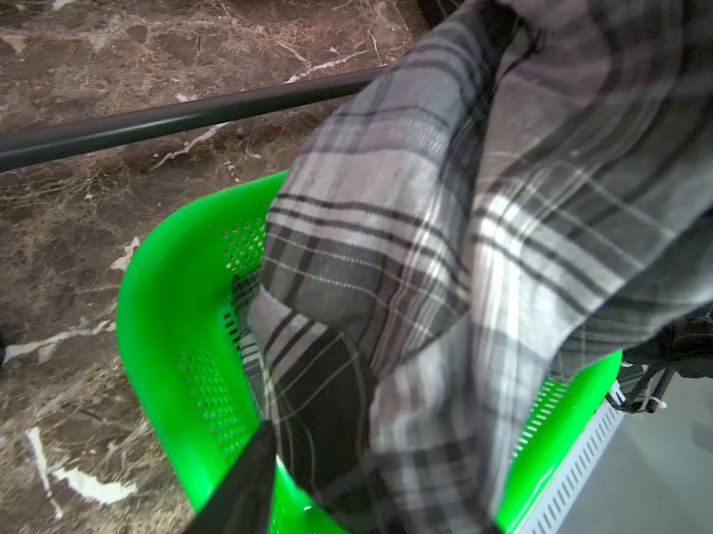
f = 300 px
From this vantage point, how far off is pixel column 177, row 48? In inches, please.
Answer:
10.6 inches
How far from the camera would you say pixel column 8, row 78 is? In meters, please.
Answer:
0.210 meters
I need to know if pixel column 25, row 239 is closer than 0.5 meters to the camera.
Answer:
yes
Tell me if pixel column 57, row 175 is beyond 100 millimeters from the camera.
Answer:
yes
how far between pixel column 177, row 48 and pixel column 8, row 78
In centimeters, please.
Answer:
12.5 centimeters
